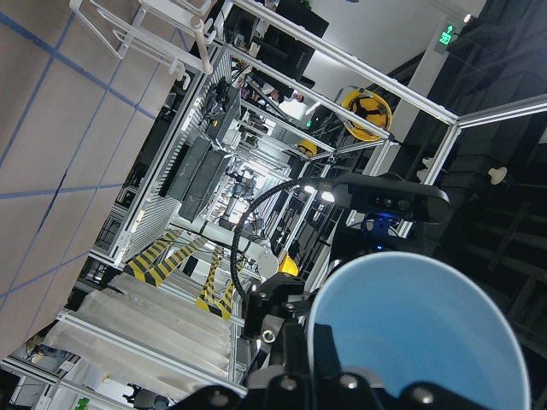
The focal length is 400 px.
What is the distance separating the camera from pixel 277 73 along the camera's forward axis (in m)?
1.901

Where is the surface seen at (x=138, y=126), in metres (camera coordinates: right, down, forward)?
(-0.399, -0.231, 1.148)

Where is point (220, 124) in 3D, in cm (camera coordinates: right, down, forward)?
(-32.8, -49.1, 236.3)

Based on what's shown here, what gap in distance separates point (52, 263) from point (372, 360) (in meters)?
1.035

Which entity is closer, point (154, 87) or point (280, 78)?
point (154, 87)

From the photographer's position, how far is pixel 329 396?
10.9cm

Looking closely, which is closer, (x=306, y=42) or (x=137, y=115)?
(x=137, y=115)

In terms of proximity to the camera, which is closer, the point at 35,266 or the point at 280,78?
the point at 35,266

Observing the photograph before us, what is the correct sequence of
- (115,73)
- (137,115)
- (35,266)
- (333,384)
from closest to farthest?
1. (333,384)
2. (115,73)
3. (35,266)
4. (137,115)

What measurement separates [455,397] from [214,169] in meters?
2.078

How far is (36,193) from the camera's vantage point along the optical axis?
740 mm

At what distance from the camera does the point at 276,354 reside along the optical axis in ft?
0.568

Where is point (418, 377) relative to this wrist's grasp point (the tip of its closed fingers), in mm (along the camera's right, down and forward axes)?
(51, 19, 16)

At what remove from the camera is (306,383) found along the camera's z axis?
0.114m

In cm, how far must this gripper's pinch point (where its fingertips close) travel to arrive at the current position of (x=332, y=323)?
2.5

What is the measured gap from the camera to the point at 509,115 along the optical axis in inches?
43.20

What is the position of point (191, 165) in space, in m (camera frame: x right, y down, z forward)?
(-0.446, -0.217, 2.083)

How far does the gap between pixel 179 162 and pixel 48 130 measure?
1.381 m

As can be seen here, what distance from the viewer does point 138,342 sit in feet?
4.535

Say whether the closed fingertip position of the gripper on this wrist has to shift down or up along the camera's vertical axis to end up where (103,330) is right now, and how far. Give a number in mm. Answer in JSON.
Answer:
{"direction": "down", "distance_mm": 364}

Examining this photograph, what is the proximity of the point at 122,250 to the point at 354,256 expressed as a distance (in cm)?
178.5

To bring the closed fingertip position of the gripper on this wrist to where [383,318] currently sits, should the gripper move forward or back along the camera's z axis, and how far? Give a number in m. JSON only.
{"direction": "forward", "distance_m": 0.020}

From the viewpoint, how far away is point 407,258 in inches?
6.19

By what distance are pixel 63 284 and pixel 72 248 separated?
15.9 centimetres

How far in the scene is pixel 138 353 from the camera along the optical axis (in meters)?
1.377

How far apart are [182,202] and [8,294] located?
1320 mm

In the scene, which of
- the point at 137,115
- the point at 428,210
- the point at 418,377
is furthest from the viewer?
the point at 137,115
